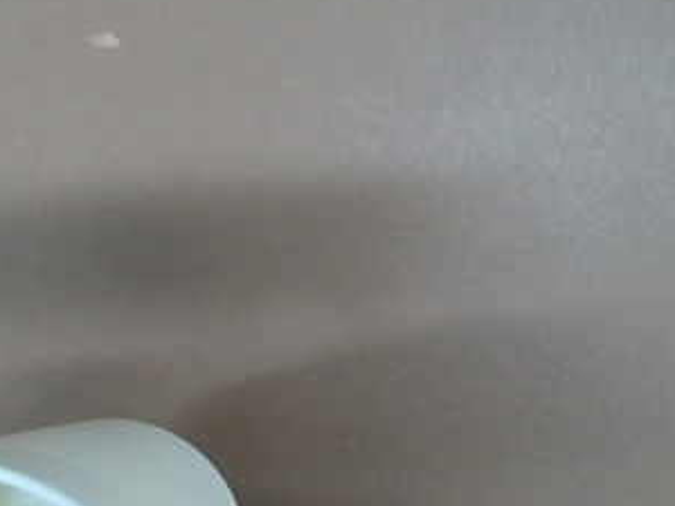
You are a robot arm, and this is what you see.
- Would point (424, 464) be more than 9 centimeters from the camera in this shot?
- Yes
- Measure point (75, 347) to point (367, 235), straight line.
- 7.8 centimeters
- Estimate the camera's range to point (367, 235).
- 20.9 centimeters
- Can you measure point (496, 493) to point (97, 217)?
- 11.8 centimeters
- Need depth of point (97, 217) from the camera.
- 21.1 centimeters
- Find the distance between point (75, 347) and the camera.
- 21.3 centimeters
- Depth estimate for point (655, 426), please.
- 20.9 centimeters
